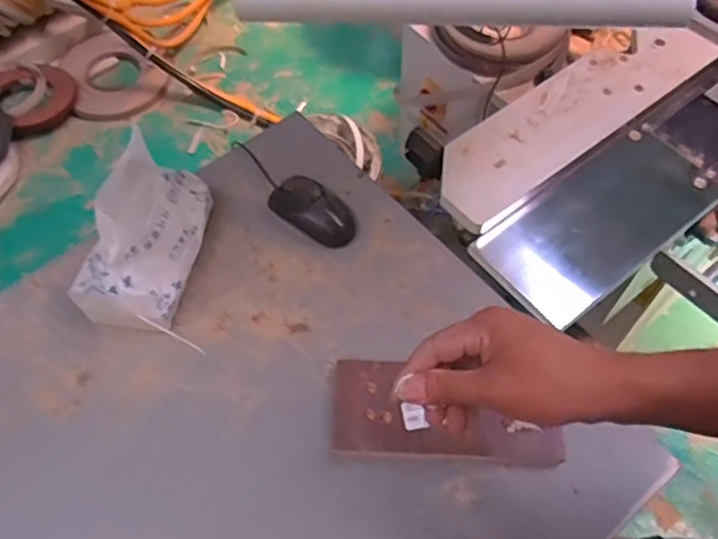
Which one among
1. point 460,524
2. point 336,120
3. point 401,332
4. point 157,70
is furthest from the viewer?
point 157,70

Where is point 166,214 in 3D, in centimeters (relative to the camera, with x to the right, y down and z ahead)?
(-20.1, -5.7, 66.8)

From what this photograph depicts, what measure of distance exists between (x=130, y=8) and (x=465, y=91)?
1.24 m

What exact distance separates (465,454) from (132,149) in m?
0.43

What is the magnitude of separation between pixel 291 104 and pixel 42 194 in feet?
2.62

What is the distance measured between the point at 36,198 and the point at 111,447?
4.974 feet

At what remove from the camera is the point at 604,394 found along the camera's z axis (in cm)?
42.3

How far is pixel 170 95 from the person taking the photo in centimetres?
204.5

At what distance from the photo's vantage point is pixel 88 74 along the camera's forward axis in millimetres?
2072

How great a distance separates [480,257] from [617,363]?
0.31 m

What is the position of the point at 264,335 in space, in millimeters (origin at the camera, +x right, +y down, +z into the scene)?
(-99, 68, 666)

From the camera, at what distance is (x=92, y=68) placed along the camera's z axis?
2095 millimetres

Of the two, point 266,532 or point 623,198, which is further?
point 623,198

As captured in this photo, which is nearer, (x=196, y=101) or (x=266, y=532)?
(x=266, y=532)

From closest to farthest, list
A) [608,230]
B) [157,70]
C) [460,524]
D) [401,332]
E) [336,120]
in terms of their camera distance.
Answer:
[460,524] < [401,332] < [608,230] < [336,120] < [157,70]

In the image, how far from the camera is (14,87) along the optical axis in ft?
6.74

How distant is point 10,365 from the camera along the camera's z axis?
64.9 centimetres

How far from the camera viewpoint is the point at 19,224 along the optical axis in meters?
1.86

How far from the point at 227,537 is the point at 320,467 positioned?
0.345 feet

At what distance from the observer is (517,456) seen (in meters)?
0.59

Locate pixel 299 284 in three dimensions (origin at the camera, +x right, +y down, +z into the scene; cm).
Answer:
(-6.6, 1.6, 70.1)

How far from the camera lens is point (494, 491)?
584 mm
